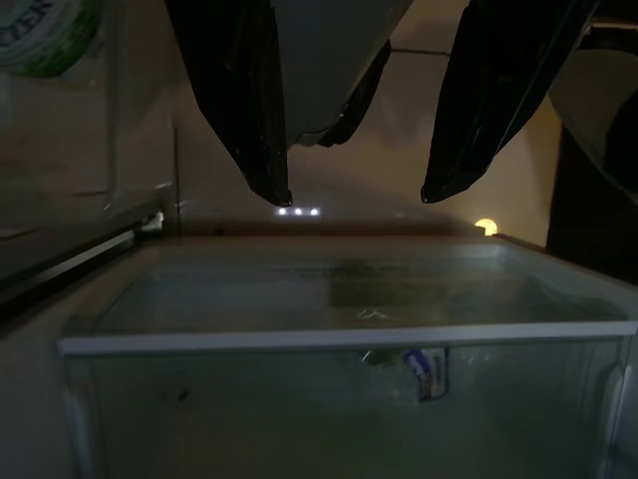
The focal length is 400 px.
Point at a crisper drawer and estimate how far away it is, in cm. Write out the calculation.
Location: (331, 319)
Endpoints: (64, 357), (625, 357)
Apparent size = 625 - 64 = 561 px
Physical size: about 46.8 cm
Distance from the camera = focal length * physical size / apparent size = 400 * 46.8 / 561 = 33.4 cm
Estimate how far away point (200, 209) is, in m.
0.590
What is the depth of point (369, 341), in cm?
31.3
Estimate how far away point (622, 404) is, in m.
0.351
